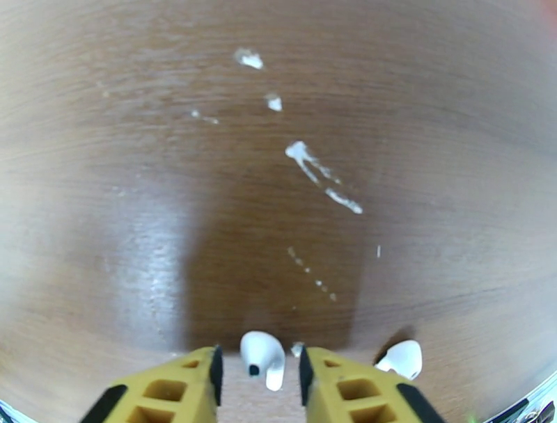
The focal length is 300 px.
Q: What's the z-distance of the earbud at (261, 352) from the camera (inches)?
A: 3.6 inches
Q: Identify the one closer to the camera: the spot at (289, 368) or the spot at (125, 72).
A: the spot at (125, 72)
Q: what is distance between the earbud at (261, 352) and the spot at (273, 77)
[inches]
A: 3.4 inches
